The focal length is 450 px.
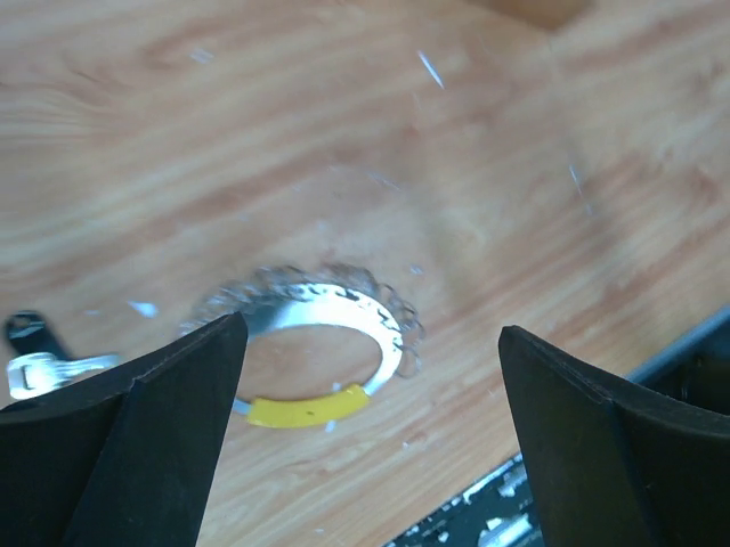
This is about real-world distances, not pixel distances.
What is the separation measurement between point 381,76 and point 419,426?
251 mm

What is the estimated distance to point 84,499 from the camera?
70mm

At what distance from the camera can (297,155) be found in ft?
0.967

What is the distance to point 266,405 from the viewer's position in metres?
0.289

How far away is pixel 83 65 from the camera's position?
0.257 m

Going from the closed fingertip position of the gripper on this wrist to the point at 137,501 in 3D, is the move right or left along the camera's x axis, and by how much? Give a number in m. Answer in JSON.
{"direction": "left", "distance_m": 0.044}

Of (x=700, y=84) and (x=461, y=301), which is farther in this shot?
(x=700, y=84)

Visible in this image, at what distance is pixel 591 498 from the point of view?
8.6 centimetres

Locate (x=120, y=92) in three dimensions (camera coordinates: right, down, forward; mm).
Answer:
(-150, -110, 263)

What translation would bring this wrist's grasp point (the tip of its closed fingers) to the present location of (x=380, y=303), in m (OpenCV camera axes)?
(0.007, 0.000, 0.164)

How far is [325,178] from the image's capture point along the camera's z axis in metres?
0.301

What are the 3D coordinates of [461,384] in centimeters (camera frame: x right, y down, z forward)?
(6.7, 8.0, 33.4)

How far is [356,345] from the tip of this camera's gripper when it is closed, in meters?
0.163

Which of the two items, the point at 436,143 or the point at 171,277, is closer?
the point at 171,277

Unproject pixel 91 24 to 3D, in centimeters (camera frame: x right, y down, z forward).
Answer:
(-16.4, -14.8, 25.8)

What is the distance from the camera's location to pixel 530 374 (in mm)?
120

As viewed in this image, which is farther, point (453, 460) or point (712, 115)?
point (712, 115)

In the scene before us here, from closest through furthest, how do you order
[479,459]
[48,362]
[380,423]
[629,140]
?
[48,362] < [380,423] < [479,459] < [629,140]

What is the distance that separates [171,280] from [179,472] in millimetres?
193

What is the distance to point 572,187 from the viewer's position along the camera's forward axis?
14.17 inches

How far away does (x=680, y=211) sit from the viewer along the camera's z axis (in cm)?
39.6

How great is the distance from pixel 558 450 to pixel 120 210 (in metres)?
0.265

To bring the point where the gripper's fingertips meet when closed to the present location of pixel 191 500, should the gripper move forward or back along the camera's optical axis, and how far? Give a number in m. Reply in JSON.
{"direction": "back", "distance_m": 0.040}

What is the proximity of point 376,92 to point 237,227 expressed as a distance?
13.4cm

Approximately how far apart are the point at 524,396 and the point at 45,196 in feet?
0.904

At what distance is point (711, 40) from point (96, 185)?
0.519m

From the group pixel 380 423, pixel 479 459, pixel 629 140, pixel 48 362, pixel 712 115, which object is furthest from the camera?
pixel 712 115
